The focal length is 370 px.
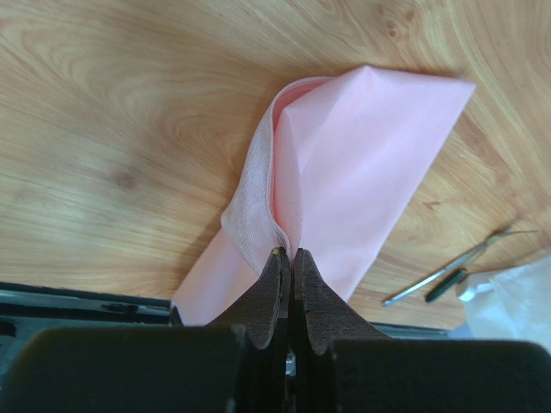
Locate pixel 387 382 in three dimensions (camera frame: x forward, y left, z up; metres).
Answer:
(0.030, -0.009, -0.014)

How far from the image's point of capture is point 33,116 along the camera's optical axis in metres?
0.17

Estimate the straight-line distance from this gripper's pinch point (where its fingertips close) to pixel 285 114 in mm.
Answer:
88

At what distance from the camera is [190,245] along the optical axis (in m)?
0.28

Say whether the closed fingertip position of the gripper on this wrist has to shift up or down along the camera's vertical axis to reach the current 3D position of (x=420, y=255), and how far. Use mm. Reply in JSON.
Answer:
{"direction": "down", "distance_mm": 36}

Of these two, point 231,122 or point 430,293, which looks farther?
point 430,293

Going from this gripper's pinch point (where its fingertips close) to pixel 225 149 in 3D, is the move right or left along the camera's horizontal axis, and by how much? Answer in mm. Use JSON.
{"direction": "left", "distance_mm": 36}

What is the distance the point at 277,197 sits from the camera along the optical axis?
17.2cm

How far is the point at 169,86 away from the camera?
181 millimetres

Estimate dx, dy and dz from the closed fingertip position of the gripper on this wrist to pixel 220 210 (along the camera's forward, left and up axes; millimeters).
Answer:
(111, 45, 17)

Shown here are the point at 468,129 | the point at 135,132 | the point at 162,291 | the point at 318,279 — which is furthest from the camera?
the point at 162,291

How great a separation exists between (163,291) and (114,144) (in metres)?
0.16

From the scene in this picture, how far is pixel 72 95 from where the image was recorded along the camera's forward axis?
17.1 centimetres

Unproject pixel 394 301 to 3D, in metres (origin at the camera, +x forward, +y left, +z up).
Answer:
(0.500, -0.163, -0.130)

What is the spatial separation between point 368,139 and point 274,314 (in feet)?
0.60

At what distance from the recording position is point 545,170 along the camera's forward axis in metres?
0.35

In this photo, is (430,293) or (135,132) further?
(430,293)

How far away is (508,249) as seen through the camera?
0.49 meters

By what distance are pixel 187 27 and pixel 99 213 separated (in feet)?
0.41

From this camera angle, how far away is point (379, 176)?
0.894ft

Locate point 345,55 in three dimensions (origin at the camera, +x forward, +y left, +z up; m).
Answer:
(0.195, -0.037, 0.079)

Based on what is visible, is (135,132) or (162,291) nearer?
(135,132)

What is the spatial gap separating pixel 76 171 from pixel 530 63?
0.29m

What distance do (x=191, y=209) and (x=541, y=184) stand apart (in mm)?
358

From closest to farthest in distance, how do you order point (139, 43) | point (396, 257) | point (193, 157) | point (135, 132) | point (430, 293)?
point (139, 43) < point (135, 132) < point (193, 157) < point (396, 257) < point (430, 293)

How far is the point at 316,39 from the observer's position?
183mm

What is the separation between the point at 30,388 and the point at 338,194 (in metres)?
0.25
